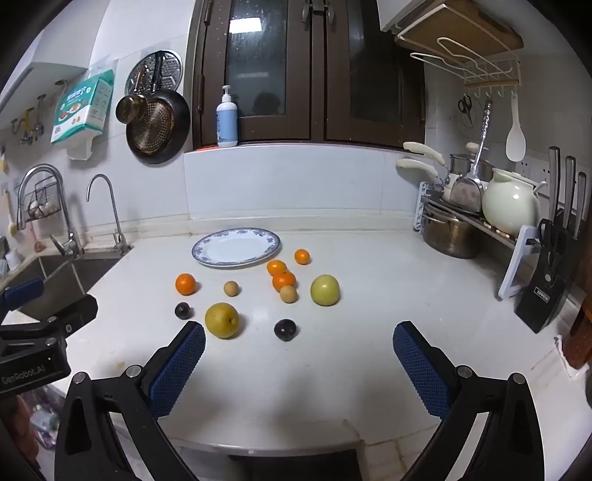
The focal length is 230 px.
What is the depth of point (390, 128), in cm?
61.1
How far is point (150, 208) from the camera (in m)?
0.604
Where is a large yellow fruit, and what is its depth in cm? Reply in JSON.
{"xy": [221, 316], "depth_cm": 27.5}
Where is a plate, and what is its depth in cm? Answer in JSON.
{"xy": [231, 248], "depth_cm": 54.8}
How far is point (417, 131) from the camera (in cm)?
61.5
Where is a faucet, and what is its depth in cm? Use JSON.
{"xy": [122, 246], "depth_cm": 53.8}
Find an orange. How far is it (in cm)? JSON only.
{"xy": [282, 279], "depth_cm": 38.2}
